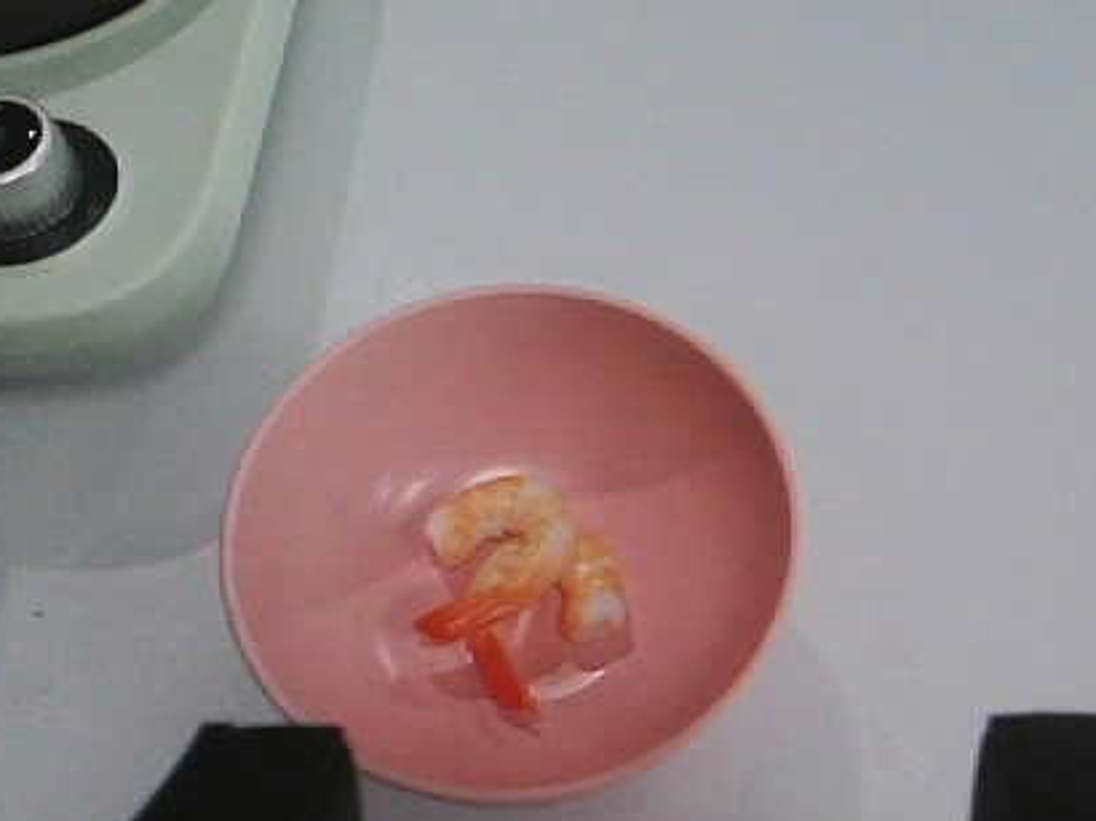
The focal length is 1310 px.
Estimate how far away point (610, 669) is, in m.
0.340
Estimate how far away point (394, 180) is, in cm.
43.9
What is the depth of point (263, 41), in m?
0.396
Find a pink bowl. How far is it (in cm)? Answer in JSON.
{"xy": [578, 391], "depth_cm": 35.5}
